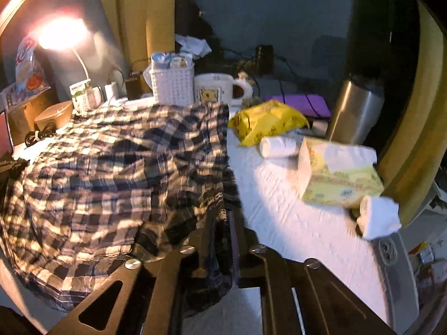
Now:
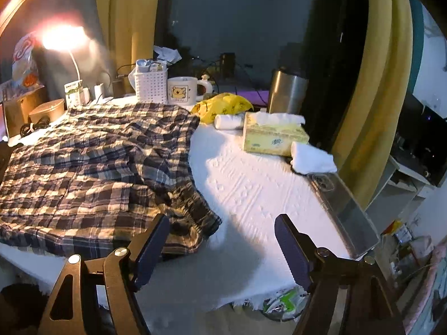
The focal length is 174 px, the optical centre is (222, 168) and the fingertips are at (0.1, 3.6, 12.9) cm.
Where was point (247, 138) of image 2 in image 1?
[310, 187]
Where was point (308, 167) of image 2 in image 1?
[377, 231]
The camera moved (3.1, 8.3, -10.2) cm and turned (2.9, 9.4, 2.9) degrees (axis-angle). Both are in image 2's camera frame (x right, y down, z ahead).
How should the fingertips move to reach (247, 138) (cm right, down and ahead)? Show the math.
Same point in image 1: (310, 187)
Lens distortion: large, but it has little effect on this depth
With the camera's turn undone = (310, 187) rotated by (-2.9, -9.4, -2.9) degrees = (278, 191)
Shift in y = 191 − 138 = 53 px
Pixels from centre = 191 − 168 = 23 px
Depth = (focal length × move down − pixels from centre × move ahead) ÷ shift = (174 × 8.3 − 23 × (-10.2)) ÷ 53 = (1444.2 − (-234.6)) ÷ 53 = 1678.8 ÷ 53 = 31.7 cm
Right of the camera ≈ 4.7 cm
Down from the camera ≈ -5.6 cm
From the fingertips = (right, down, depth) − fingertips = (4.7, -5.6, 31.7) − (0.1, 3.6, 12.9) = (4.6, -9.2, 18.8) cm
If I closed now, would that point be between the fingertips? no
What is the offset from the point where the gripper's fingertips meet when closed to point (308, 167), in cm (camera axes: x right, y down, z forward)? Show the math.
Same point in image 1: (377, 231)
Lens distortion: too large to triangulate
Depth by eye ≈ 27.4 cm
Right of the camera ≈ 14.9 cm
Down from the camera ≈ -0.3 cm
From the fingertips = (right, down, depth) − fingertips = (14.9, -0.3, 27.4) − (0.1, 3.6, 12.9) = (14.8, -3.9, 14.5) cm
If I closed now, would that point be between the fingertips? no
